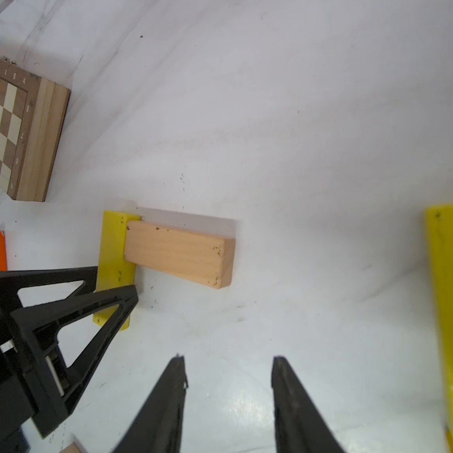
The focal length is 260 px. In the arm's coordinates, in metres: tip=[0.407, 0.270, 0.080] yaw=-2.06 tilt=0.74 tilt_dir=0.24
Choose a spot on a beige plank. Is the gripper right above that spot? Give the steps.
Beige plank: pixel (196, 257)
Going straight down, the gripper lands at: (286, 328)
Error right in the image ~ -0.052 m
Error up in the image ~ 0.037 m
Image right, in the arm's axes = (cos(yaw), sin(yaw)) = (cos(-2.06), sin(-2.06)) = (-0.470, -0.883)
Image up, in the arm's axes = (-sin(yaw), cos(yaw)) = (0.883, -0.470)
Move = error right * image right + error up * image up = -0.052 * (-0.470, -0.883) + 0.037 * (0.883, -0.470) = (0.057, 0.029) m
New position = tip + move = (0.407, 0.270) + (0.057, 0.029) = (0.464, 0.299) m
Distance to move = sqrt(0.057**2 + 0.029**2) = 0.064 m
Lined up (within 0.02 m)? 0.064 >= 0.02, so no
